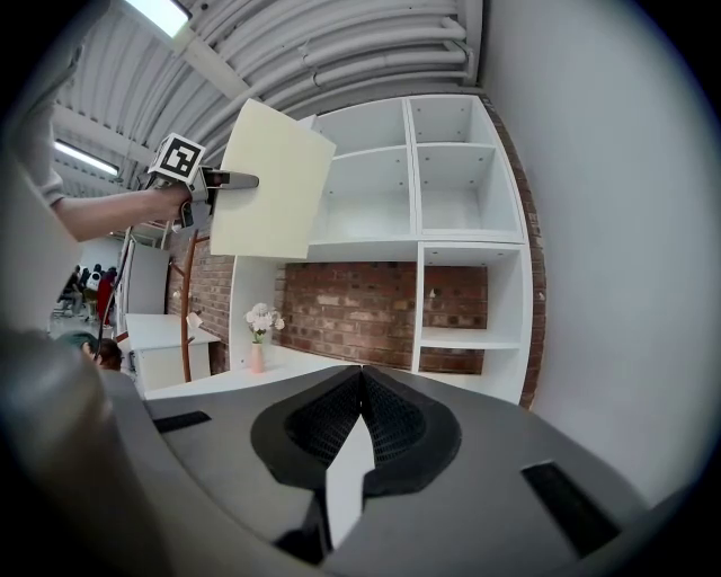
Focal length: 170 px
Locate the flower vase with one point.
(258, 357)
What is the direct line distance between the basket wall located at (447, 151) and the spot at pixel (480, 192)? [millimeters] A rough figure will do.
I can't spot any basket wall.
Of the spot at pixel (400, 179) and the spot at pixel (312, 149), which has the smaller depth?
The spot at pixel (312, 149).
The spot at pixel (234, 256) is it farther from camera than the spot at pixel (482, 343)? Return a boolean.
true
